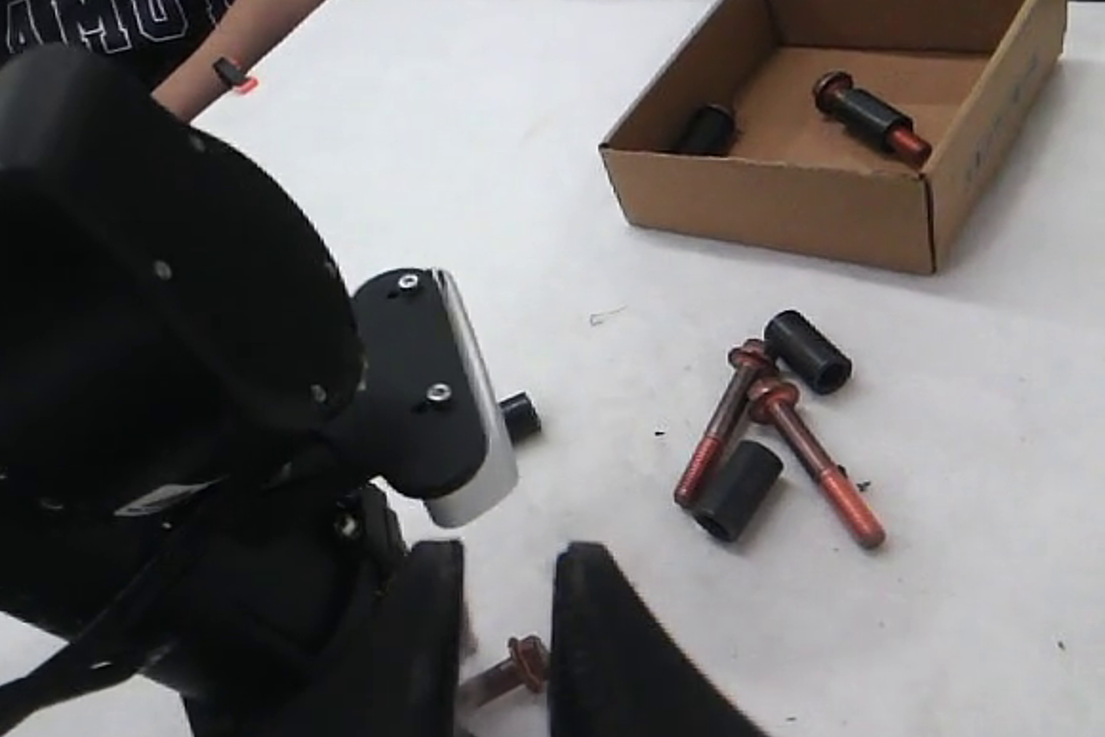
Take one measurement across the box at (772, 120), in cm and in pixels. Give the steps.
True span ≈ 17.6 cm
Endpoints: (615, 124), (1023, 114)
Apparent span = √((1023 − 615)² + (124 − 114)²) = 408 px
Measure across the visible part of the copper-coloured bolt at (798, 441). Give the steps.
True span ≈ 7.3 cm
Endpoints: (761, 381), (863, 547)
Apparent span = √((863 − 761)² + (547 − 381)²) = 195 px
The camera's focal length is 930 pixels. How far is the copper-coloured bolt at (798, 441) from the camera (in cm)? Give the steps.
Depth = focal length × true span ÷ apparent span = 930 × 7.3 ÷ 195 = 34.8 cm
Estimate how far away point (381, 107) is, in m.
0.670
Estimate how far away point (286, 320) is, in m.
0.161
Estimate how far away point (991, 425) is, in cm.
33.2
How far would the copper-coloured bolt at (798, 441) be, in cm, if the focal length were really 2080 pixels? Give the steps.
Depth = focal length × true span ÷ apparent span = 2080 × 7.3 ÷ 195 = 77.9 cm
